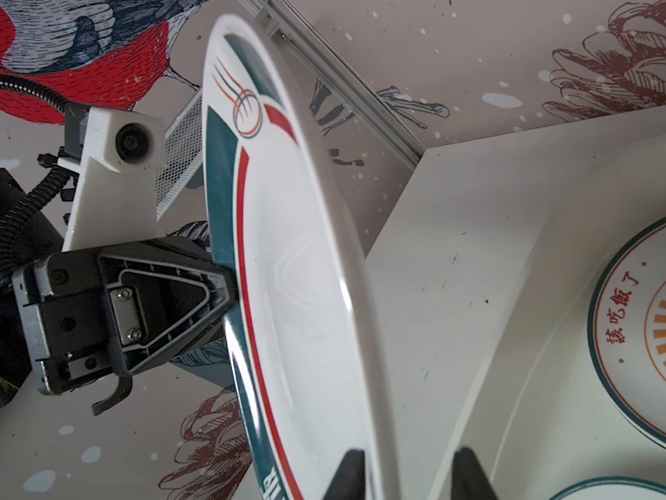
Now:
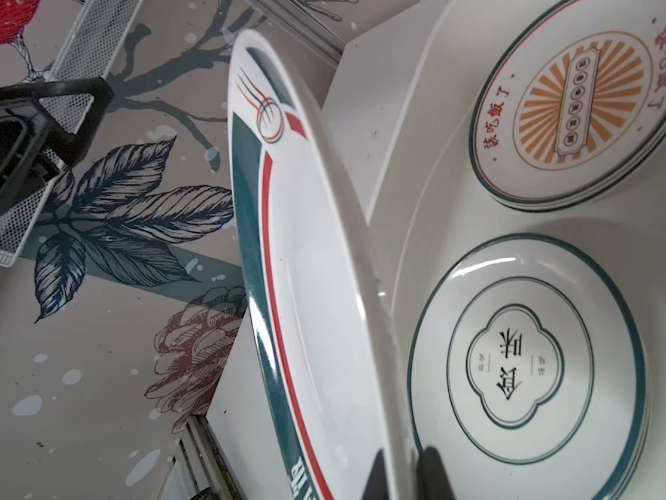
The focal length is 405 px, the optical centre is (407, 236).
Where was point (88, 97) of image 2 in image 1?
moved
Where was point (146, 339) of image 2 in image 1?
[175, 422]
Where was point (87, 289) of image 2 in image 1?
hidden
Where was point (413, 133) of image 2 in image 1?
[528, 310]
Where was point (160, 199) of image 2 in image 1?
hidden
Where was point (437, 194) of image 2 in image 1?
[544, 380]
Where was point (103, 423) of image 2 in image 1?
out of view
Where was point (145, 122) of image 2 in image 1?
hidden
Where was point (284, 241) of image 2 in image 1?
out of view
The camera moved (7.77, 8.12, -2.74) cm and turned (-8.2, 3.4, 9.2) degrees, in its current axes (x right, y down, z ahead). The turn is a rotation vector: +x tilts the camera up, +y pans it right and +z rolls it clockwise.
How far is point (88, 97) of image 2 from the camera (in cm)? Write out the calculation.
Match in image 1: it moved, so can't triangulate
Depth by eye ≈ 32.5 cm
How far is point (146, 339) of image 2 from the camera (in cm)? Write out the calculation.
Match in image 1: (175, 422)
Lens distortion: small, but non-square pixels can throw off triangulation
Depth by eye ≈ 70.3 cm
